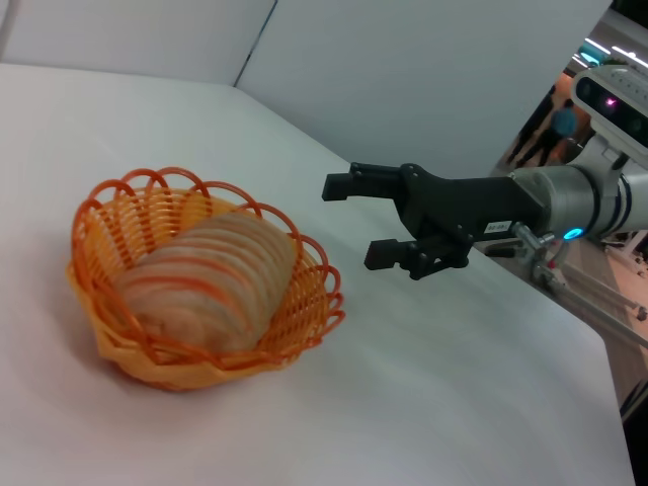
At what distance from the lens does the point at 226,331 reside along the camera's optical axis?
27.8 centimetres

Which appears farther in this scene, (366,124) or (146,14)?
(366,124)

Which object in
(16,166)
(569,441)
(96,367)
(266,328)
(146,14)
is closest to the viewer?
(96,367)

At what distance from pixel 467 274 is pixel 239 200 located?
288 mm

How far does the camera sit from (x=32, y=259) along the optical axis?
0.312m

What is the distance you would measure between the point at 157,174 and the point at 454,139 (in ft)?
1.768

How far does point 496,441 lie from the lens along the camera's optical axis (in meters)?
0.397

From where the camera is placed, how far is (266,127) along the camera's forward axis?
763 mm

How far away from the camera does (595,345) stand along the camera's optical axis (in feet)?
2.288

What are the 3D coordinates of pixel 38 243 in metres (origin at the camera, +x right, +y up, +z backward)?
(-0.146, 0.001, -0.326)

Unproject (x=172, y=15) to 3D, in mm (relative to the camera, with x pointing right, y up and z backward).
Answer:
(-153, 244, -660)

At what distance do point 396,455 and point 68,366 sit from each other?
6.80 inches

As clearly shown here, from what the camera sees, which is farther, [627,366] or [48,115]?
[627,366]

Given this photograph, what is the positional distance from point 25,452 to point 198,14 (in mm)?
583

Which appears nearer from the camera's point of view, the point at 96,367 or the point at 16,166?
the point at 96,367

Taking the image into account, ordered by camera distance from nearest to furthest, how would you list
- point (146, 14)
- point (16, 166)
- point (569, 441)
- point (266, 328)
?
point (266, 328)
point (16, 166)
point (569, 441)
point (146, 14)

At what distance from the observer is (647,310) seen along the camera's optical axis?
3300mm

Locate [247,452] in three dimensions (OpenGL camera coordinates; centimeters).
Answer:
(-3.1, -9.2, -27.6)

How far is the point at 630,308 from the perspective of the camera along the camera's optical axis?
10.844ft

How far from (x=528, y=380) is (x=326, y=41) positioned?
1.692 feet

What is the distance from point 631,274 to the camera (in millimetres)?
4066

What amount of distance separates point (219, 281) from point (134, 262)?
0.061 meters

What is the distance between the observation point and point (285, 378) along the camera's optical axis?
13.25 inches
